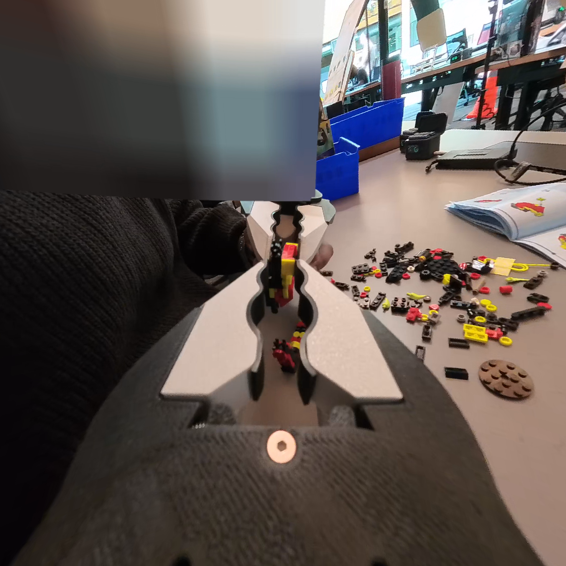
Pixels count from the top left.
(1) Distance of the grey table at (398, 214) from the lens? Tell me briefly.
Solution: 0.445 m.
(2) What's the range from the camera to the open instruction booklet at (520, 214)? Tell me briefly.
Solution: It's about 0.299 m away.
(3) How far does point (19, 317) lie from the point of view of this shot? Tell me briefly.
Solution: It's about 0.125 m away.
(4) If I'm looking through this camera, how far away is point (292, 393)? Tell me briefly.
Solution: It's about 0.233 m away.
(5) Is the camera closer to the round plate at (505, 379) than to point (363, 210)? Return a boolean.
Solution: True
(6) Camera-to-point (485, 317) range? Tell me briefly.
Solution: I'd say 0.232 m.
(7) Which sits in front relative to the camera, point (316, 561) or point (450, 393)? Tell me briefly.
Solution: That's point (316, 561).
(8) From this vantage point, how far off is point (229, 299)? Tell me briefly.
Solution: Point (229, 299) sits about 0.099 m away.
